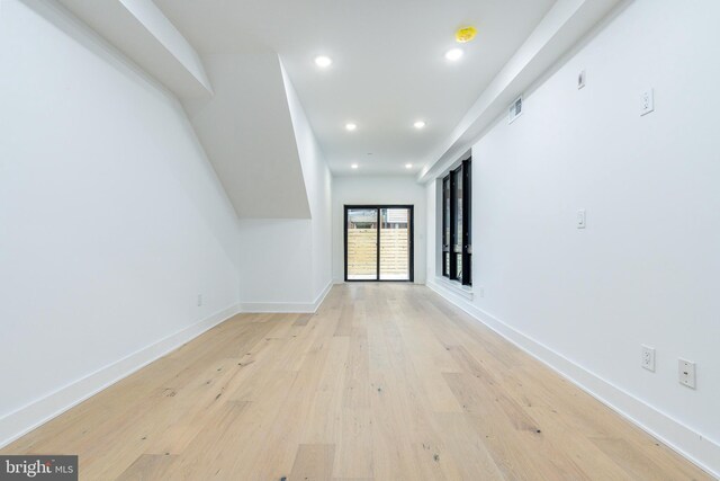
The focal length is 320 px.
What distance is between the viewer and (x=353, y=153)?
5461 mm

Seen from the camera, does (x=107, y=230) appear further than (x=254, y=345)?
No

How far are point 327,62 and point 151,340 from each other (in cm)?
272

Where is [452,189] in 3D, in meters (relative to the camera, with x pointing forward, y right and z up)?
(5.45, 1.60, 0.87)

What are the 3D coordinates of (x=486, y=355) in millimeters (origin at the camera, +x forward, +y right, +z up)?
(2625, 1052, -954)

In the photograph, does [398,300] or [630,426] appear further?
[398,300]

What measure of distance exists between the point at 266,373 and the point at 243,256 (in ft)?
7.58

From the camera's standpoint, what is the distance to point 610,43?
1829 millimetres

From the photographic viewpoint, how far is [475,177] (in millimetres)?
4059

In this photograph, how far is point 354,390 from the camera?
198 cm

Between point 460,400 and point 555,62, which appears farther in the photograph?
point 555,62

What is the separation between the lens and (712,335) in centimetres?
130

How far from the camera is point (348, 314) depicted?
4094mm

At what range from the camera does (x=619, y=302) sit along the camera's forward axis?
177 cm

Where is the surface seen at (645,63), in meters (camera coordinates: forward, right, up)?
(1.60, 1.45, 0.90)

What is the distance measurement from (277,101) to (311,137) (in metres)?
1.28

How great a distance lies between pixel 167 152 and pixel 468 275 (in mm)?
3964

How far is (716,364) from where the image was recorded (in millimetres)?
1279

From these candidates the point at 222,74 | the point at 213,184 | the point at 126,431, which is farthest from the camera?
the point at 213,184

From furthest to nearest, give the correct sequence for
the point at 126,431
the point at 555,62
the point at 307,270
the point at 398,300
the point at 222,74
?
the point at 398,300, the point at 307,270, the point at 222,74, the point at 555,62, the point at 126,431

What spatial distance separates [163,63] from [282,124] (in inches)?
42.4

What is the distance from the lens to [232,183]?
12.3ft

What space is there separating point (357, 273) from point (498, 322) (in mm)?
4338
